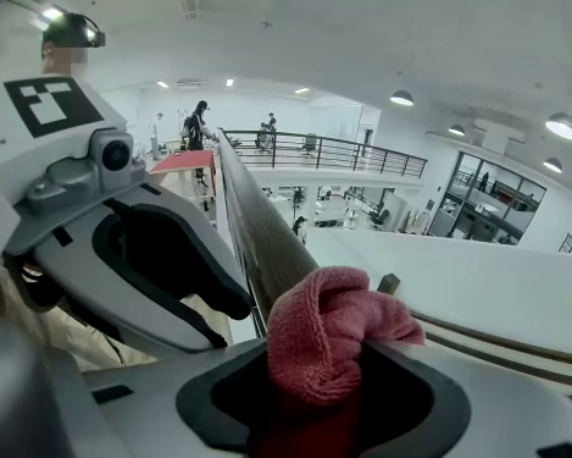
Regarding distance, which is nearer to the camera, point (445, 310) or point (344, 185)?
point (445, 310)

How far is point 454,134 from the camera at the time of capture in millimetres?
4805

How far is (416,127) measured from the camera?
5416 mm

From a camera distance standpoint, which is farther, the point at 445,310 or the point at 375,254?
the point at 375,254

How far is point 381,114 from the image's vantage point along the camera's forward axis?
4950 millimetres

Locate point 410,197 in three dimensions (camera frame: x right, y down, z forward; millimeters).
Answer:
(5608, -1584, 7251)

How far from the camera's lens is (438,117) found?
16.168 feet

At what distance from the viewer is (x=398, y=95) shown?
3.013 meters

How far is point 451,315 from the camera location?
1.088 metres

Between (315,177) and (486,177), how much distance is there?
253.25 inches

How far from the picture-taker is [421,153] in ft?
19.986

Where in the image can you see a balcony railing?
(339, 155)

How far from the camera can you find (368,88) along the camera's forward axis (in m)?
4.093

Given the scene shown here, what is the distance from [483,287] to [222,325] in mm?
1955

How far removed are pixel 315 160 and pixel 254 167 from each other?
6.548ft

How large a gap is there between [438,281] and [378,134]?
224.64 inches

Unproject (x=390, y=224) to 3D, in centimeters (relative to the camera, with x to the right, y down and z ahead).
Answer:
(505.3, -31.7, 806.3)

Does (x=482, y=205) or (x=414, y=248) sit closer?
(x=414, y=248)
